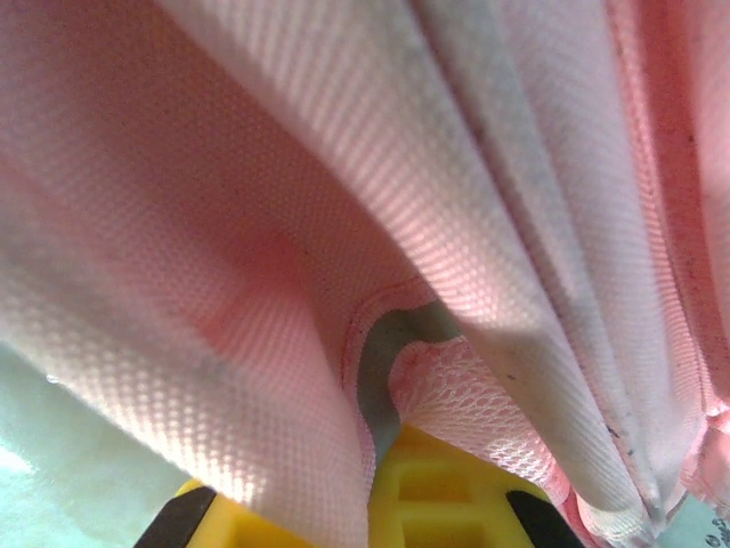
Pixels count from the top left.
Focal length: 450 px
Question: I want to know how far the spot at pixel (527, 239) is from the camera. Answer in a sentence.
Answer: In camera coordinates, the spot at pixel (527, 239) has a depth of 6.0 cm.

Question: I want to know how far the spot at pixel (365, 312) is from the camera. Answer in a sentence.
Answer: In camera coordinates, the spot at pixel (365, 312) has a depth of 8.1 cm.

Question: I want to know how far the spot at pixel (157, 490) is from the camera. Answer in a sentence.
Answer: In camera coordinates, the spot at pixel (157, 490) has a depth of 15.9 cm.

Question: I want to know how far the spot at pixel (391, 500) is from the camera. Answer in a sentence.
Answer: In camera coordinates, the spot at pixel (391, 500) has a depth of 6.2 cm.

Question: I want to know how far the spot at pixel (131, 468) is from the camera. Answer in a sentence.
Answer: In camera coordinates, the spot at pixel (131, 468) has a depth of 15.2 cm.

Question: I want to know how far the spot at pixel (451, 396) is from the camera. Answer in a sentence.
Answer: In camera coordinates, the spot at pixel (451, 396) has a depth of 9.2 cm.

